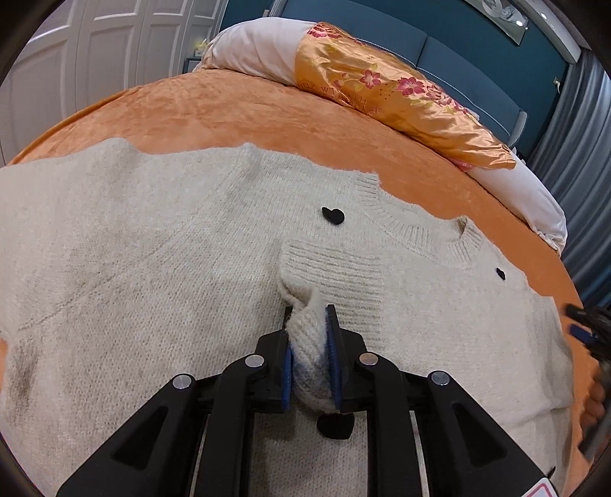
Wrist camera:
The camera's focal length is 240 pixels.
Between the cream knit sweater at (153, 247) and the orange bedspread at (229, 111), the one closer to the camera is the cream knit sweater.
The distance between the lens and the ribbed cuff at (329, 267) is 13.5 centimeters.
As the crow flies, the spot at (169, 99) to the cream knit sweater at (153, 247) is 34.9 centimeters.
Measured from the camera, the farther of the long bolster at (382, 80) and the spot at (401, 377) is the long bolster at (382, 80).
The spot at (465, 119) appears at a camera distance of 48.3 centimeters.
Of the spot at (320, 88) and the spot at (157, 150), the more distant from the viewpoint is the spot at (320, 88).
